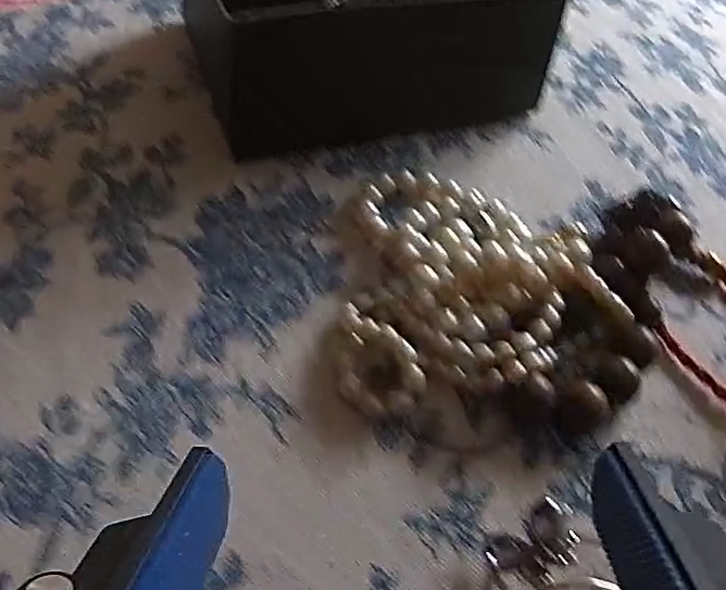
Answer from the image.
How far off is point [622, 138] from the black open box seen at [368, 25]? Answer: I get 12.2 centimeters.
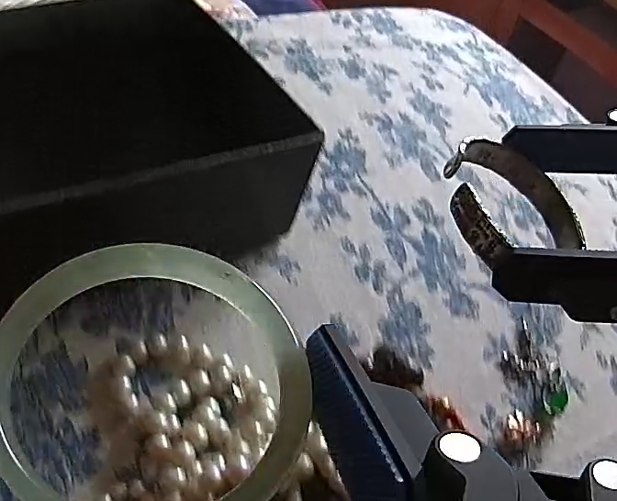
How far off is the black box seen at [129, 109] from point [17, 224]? Answer: I get 14.0 centimeters.
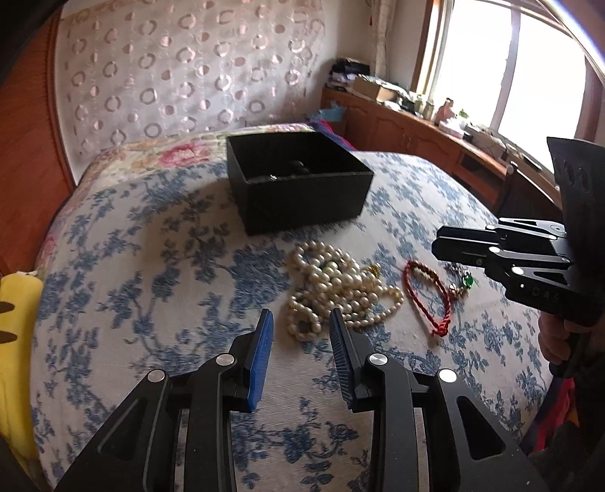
How far off is the wooden cabinet seen at [416, 133] from the open black box seen at [299, 182]? Answer: I get 147.2 centimeters.
